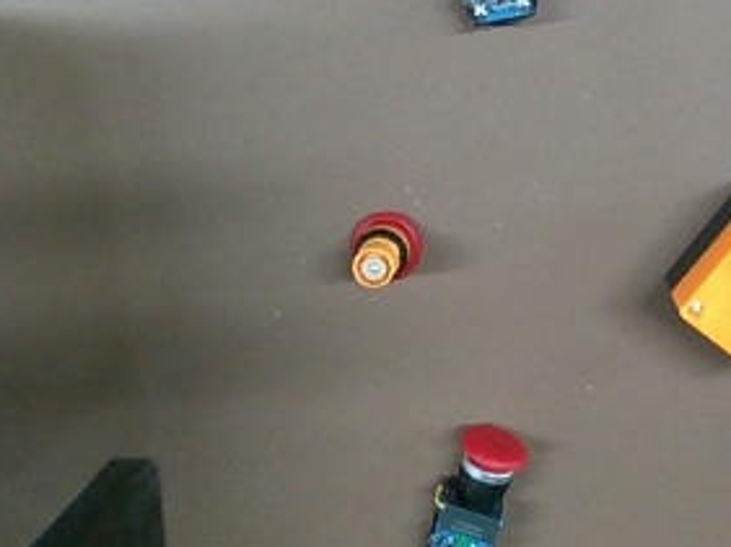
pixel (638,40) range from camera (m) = 0.503
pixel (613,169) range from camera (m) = 0.524
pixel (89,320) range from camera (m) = 0.596
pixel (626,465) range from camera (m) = 0.570
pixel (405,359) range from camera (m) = 0.573
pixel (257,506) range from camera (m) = 0.612
